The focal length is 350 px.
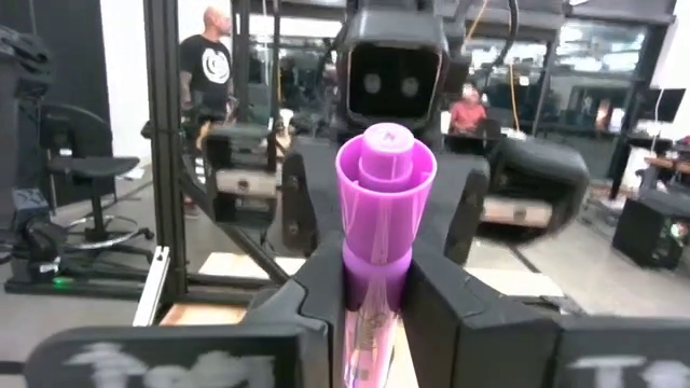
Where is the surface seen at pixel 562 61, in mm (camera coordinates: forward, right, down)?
(4531, 2861, -1673)

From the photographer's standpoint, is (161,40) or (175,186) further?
(175,186)

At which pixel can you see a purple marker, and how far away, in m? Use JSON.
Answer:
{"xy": [380, 205], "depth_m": 0.066}

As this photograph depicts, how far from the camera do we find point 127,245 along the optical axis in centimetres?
233.3

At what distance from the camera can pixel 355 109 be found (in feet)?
0.577

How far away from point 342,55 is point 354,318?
117 mm

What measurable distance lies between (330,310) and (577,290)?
2.972 metres

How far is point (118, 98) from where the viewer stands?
3.136 meters

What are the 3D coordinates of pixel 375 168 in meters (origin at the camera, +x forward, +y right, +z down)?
(0.064, 0.006, -0.004)

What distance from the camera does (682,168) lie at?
9.456ft

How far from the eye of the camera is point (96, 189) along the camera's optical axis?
7.100 ft

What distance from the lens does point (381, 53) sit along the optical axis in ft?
0.515

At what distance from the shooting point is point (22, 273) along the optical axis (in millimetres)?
576

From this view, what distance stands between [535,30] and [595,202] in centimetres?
227.9

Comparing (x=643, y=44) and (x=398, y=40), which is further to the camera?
(x=643, y=44)

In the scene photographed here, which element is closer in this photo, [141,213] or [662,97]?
[141,213]

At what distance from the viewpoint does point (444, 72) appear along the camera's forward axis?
161 mm

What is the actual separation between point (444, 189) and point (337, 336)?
94mm
